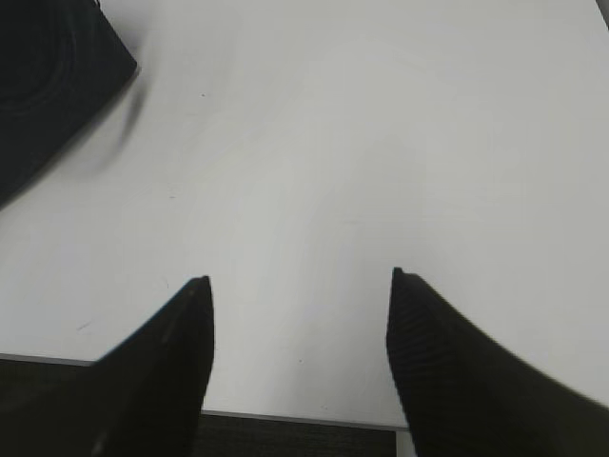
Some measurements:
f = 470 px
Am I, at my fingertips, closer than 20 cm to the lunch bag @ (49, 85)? No.
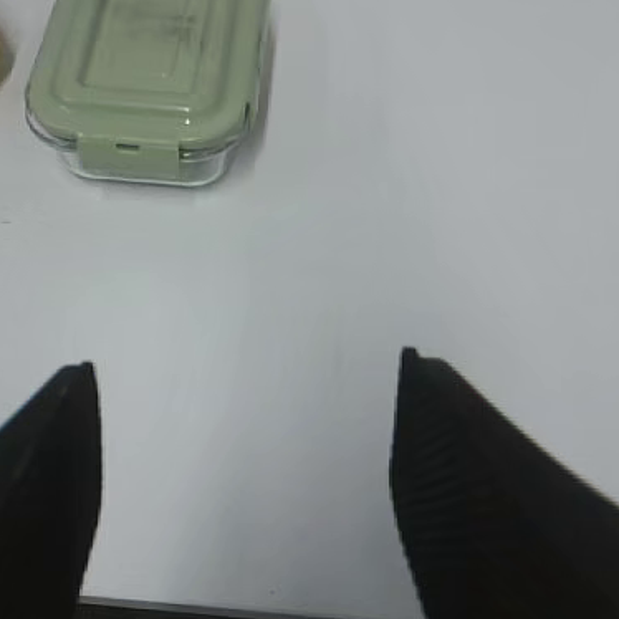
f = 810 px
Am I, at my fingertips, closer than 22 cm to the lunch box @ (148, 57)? No.
